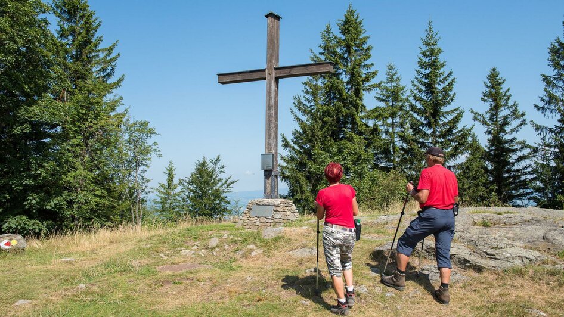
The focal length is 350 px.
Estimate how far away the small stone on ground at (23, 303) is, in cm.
546.5
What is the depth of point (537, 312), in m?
4.248
